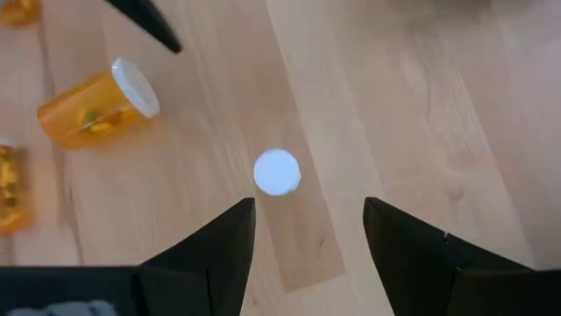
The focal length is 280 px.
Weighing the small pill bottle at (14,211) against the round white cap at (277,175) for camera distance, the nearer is the round white cap.
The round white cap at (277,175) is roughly one inch across.
